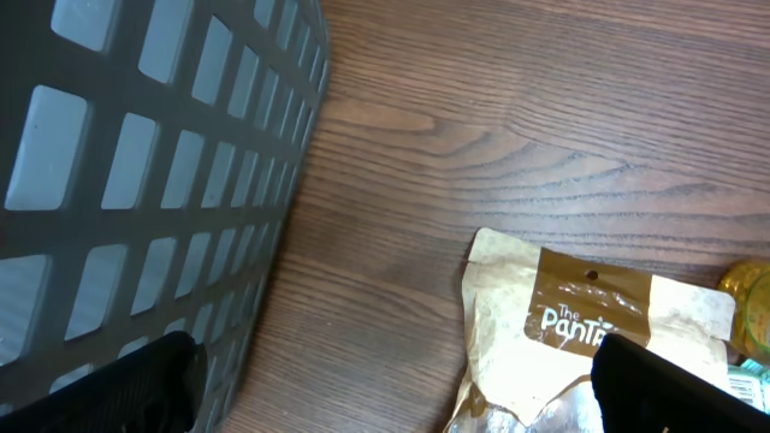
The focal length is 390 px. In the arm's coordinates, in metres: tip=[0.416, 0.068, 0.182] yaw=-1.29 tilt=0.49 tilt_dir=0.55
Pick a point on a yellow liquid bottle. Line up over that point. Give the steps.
Yellow liquid bottle: at (744, 283)
Spot straight below the gripper: (421, 269)
Error right in the image ≈ 0.193 m
Error up in the image ≈ -0.002 m
Image right, in the arm's axes = (cos(yaw), sin(yaw)) = (cos(-1.29), sin(-1.29)) = (0.277, -0.961)
Image up, in the arm's axes = (-sin(yaw), cos(yaw)) = (0.961, 0.277)
Move = error right · image right + error up · image up = 0.193 · (0.277, -0.961) + (-0.002) · (0.961, 0.277) = (0.052, -0.186) m
Target = tip + move = (0.416, 0.068) + (0.052, -0.186) = (0.468, -0.118) m
Distance to move = √(0.052² + (-0.186)²) = 0.193 m
Lined up already (within 0.02 m)? 0.193 ≥ 0.02, so no
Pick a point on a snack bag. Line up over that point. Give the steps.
Snack bag: at (546, 300)
Spot straight below the gripper: (421, 269)
Error right in the image ≈ 0.078 m
Error up in the image ≈ -0.014 m
Image right, in the arm's axes = (cos(yaw), sin(yaw)) = (cos(-1.29), sin(-1.29)) = (0.277, -0.961)
Image up, in the arm's axes = (-sin(yaw), cos(yaw)) = (0.961, 0.277)
Move = error right · image right + error up · image up = 0.078 · (0.277, -0.961) + (-0.014) · (0.961, 0.277) = (0.008, -0.079) m
Target = tip + move = (0.416, 0.068) + (0.008, -0.079) = (0.424, -0.011) m
Distance to move = √(0.008² + (-0.079)²) = 0.079 m
Lined up already (within 0.02 m)? 0.079 ≥ 0.02, so no
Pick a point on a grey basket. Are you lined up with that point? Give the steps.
Grey basket: at (164, 90)
Spot straight below the gripper: (421, 269)
Error right in the image ≈ -0.068 m
Error up in the image ≈ 0.072 m
Image right, in the arm's axes = (cos(yaw), sin(yaw)) = (cos(-1.29), sin(-1.29)) = (0.277, -0.961)
Image up, in the arm's axes = (-sin(yaw), cos(yaw)) = (0.961, 0.277)
Move = error right · image right + error up · image up = -0.068 · (0.277, -0.961) + 0.072 · (0.961, 0.277) = (0.050, 0.085) m
Target = tip + move = (0.416, 0.068) + (0.050, 0.085) = (0.466, 0.153) m
Distance to move = √(0.050² + 0.085²) = 0.099 m
Lined up (within 0.02 m)? 0.099 ≥ 0.02, so no
